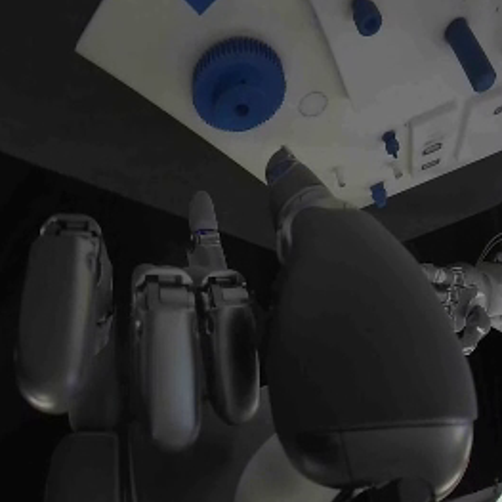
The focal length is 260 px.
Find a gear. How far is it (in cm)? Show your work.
Pixel: (239, 83)
Opposite edges: (238, 37), (238, 132)
Size in pixels = 132 - 37 = 95 px
Physical size ~ 5.0 cm
Distance = focal length * physical size / size in pixels = 260 * 5.0 / 95 = 13.7 cm
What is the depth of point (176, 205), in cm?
29.8
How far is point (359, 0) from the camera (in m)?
0.10
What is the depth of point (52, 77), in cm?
12.1
